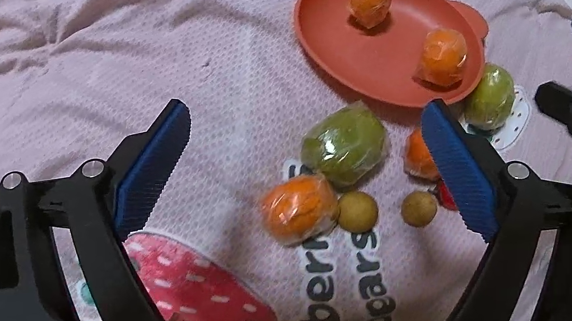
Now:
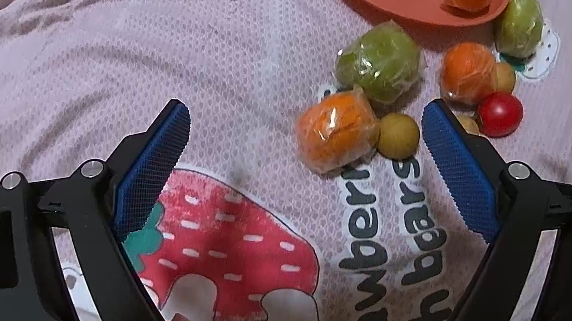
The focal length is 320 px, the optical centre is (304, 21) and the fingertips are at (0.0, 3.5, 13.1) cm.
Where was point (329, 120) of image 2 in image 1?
[290, 205]
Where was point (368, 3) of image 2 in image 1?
[339, 80]
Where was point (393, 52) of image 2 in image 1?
[357, 139]
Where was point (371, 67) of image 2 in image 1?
[335, 152]
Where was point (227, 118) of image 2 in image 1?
[196, 190]
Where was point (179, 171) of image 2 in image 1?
[152, 235]
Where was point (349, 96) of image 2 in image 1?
[311, 181]
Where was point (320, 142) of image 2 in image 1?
[282, 223]
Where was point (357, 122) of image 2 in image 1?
[317, 208]
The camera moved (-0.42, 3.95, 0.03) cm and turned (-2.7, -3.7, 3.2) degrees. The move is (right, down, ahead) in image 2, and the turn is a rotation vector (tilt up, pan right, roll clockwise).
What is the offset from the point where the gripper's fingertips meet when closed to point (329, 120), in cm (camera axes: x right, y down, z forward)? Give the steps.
In image 1: (290, 205)
Lens distortion: too large to triangulate
Depth ≈ 14.6 cm
Right of the camera ≈ 1.2 cm
Down from the camera ≈ 4.7 cm
Offset = (right, down, depth) - fingertips = (1.2, 4.7, 14.6) - (0.0, 3.5, 13.1) = (1.2, 1.2, 1.5) cm
Between the fingers? maybe
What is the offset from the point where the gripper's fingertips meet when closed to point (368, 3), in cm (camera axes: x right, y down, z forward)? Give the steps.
In image 1: (339, 80)
Lens distortion: small
Without the rotation = (339, 80) rotated by (2.7, 3.7, -3.2) degrees = (363, 62)
Parallax in y = 62 - 3 = 59 px
Pixels from centre = 62 - 21 = 41 px
Depth = (focal length * move down - pixels from centre * move ahead) / parallax = (320 * 3.95 - 41 * 0.03) / 59 = (1264 - 1.23) / 59 = 1262.77 / 59 = 21.4 cm
Right of the camera = (x - centre x) * depth / focal length = (368 - 304) * 21.4 / 320 = 4.3 cm
Down from the camera = (y - centre y) * depth / focal length = (3 - 21) * 21.4 / 320 = -1.2 cm
Offset = (right, down, depth) - fingertips = (4.3, -1.2, 21.4) - (0.0, 3.5, 13.1) = (4.3, -4.7, 8.3) cm
Between the fingers? no
